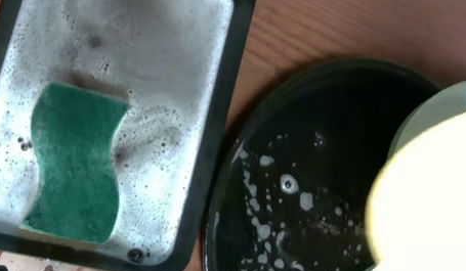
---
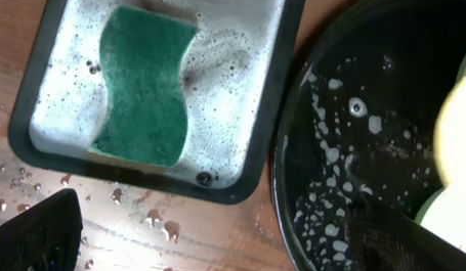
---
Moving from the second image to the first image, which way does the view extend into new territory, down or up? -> up
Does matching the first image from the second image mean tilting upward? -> yes
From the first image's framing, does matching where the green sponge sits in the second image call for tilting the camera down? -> yes
